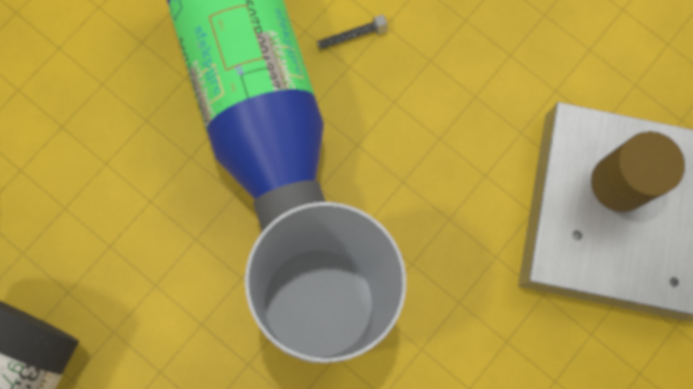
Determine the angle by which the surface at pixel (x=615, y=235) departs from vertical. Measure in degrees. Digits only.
90
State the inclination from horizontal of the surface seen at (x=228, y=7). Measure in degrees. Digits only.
3
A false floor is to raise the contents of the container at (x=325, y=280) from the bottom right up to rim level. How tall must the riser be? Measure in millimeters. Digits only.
71
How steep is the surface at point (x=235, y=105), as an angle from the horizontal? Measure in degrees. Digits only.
25
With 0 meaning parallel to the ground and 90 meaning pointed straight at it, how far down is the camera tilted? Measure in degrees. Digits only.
75
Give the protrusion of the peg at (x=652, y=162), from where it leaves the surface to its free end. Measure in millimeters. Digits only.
30
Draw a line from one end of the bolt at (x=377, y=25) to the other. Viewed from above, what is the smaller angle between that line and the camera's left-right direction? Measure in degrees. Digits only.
21
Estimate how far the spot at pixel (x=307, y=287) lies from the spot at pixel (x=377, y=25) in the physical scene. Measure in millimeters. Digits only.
129
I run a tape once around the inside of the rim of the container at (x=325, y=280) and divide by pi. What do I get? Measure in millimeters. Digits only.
55
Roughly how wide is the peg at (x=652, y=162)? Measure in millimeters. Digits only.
27
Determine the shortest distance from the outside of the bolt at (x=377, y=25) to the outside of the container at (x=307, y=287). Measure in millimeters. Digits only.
95
